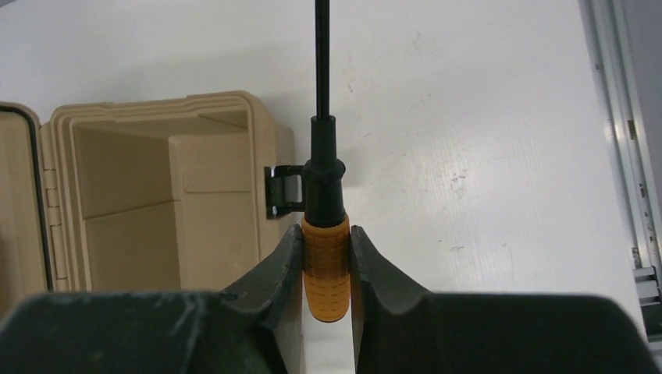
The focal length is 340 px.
extra depth of the spot at [622, 291] over the spot at [55, 117]: 8.2 cm
measured depth of the spot at [459, 288]: 45.8 cm
distance the spot at [459, 288] to the spot at [404, 18]: 36.8 cm
the spot at [500, 100] depth: 42.6 cm
the spot at [398, 241] distance to camera: 46.6 cm
